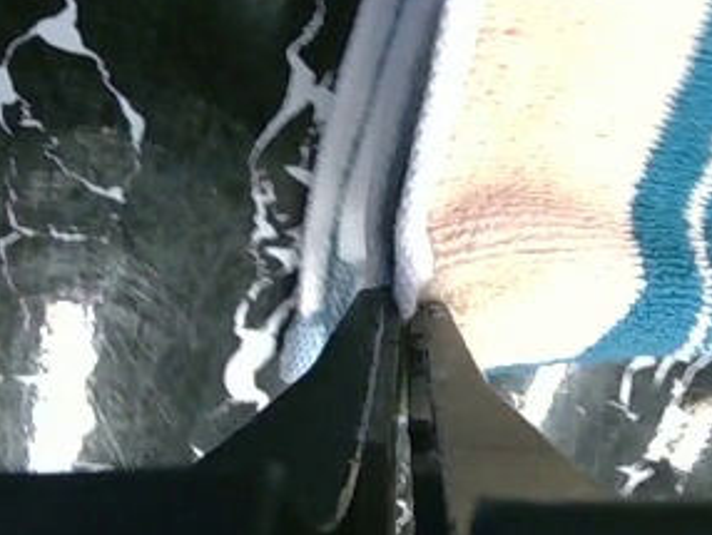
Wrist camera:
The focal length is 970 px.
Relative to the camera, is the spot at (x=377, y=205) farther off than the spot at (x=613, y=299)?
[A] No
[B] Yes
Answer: A
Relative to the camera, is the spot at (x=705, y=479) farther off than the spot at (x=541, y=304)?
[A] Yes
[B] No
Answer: A
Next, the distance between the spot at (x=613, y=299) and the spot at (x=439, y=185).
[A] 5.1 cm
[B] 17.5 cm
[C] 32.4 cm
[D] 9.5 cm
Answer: A
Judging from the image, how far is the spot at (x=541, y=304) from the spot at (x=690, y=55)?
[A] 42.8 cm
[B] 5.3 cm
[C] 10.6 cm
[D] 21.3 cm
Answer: B
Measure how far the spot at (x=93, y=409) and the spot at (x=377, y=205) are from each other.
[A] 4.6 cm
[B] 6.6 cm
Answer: B
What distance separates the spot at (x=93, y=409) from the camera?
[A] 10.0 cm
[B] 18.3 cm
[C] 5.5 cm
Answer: B
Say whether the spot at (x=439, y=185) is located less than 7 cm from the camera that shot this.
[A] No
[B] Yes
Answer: A
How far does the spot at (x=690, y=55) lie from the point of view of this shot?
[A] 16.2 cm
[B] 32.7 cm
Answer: A
